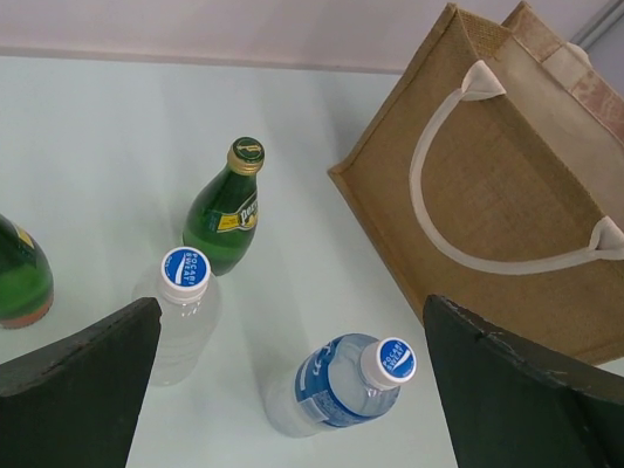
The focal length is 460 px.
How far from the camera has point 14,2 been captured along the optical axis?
19.99 inches

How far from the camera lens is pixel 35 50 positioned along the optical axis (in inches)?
21.96

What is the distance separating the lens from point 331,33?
0.695 metres

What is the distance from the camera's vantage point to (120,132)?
1.758 ft

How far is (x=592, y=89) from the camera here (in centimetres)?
49.2

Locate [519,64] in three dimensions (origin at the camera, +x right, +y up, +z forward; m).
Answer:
(0.228, 0.186, 0.517)

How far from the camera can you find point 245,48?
0.667 metres

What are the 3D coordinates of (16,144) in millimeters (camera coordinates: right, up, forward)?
(-319, 97, 483)

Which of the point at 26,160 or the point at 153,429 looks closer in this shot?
the point at 153,429

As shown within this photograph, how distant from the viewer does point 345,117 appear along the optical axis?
68.6cm

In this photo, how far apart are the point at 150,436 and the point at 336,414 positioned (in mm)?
186

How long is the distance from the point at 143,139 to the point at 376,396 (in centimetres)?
40.8

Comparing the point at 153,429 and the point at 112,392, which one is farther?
the point at 153,429

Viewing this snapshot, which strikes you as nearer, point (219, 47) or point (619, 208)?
point (619, 208)

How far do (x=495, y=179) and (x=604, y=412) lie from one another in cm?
38.4

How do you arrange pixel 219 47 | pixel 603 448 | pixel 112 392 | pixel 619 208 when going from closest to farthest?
1. pixel 603 448
2. pixel 112 392
3. pixel 619 208
4. pixel 219 47

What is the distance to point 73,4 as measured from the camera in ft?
1.739

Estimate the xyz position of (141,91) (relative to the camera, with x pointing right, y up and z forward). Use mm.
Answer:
(-217, 180, 576)

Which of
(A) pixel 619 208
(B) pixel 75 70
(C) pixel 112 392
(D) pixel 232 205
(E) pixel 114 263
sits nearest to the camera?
(C) pixel 112 392

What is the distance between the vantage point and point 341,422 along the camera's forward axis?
33.2cm

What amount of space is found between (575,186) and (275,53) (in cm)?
47.9

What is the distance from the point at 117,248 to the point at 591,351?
461 millimetres

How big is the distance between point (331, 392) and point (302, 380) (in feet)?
0.148
